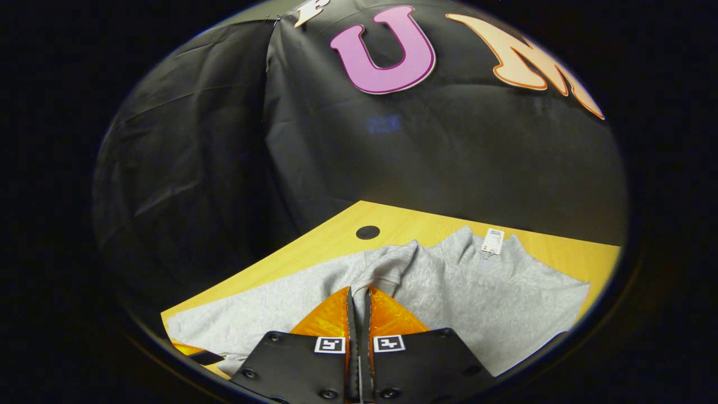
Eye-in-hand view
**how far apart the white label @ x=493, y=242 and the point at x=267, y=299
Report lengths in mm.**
418

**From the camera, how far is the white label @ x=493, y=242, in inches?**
10.7

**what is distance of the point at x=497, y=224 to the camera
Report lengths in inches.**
13.1

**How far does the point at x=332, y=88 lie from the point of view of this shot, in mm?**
398

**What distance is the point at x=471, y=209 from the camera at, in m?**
0.364

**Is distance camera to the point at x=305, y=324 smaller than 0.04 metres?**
No

